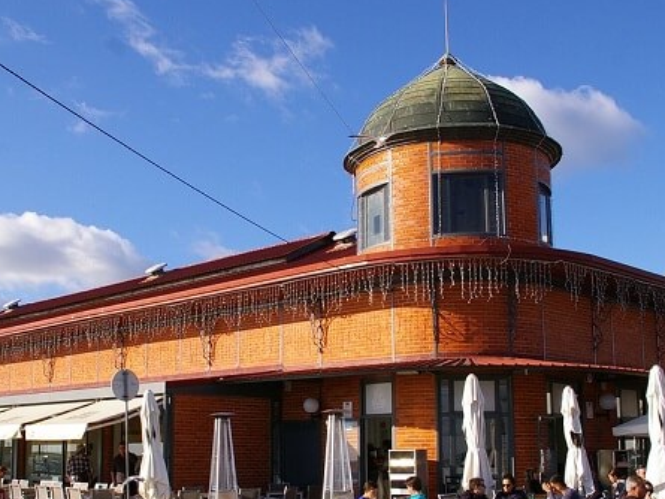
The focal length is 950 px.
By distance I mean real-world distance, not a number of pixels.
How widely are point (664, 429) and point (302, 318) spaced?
8.09 meters

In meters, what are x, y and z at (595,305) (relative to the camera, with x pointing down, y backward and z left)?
(1.18, -20.05, -5.48)

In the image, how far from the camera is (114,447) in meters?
23.4

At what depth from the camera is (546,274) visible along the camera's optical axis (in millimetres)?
18673

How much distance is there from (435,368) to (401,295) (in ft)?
6.39

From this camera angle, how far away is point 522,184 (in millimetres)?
20539

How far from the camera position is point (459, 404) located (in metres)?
17.8

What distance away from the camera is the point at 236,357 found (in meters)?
21.6

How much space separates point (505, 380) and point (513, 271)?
209cm

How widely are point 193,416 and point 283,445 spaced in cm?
223

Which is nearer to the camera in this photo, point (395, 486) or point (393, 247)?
point (395, 486)

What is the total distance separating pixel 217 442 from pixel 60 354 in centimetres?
1257

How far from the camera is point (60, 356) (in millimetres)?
27636

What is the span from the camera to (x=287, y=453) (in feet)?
67.2

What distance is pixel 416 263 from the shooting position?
18183 mm

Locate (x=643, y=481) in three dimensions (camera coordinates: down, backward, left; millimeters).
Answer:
(3058, -12551, -4080)

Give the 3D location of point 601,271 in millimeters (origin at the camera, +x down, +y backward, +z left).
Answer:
(448, -19472, -5428)

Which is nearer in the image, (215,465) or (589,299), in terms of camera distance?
(215,465)

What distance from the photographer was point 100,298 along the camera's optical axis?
31834mm

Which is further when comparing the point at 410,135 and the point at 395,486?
the point at 410,135

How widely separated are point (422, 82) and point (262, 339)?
686 cm
